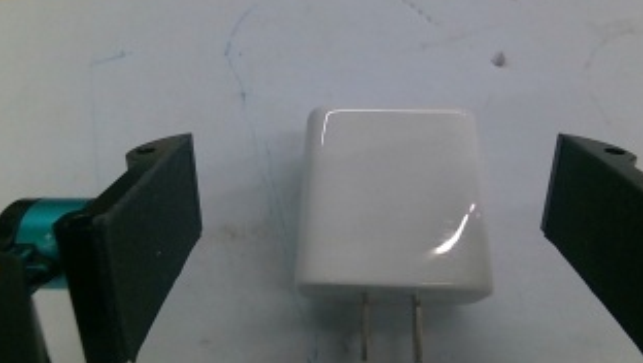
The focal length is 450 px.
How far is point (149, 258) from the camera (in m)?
0.080
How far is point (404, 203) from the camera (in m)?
0.109
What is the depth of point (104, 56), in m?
0.168
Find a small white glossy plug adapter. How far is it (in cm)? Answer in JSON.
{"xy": [396, 205], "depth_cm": 10.8}
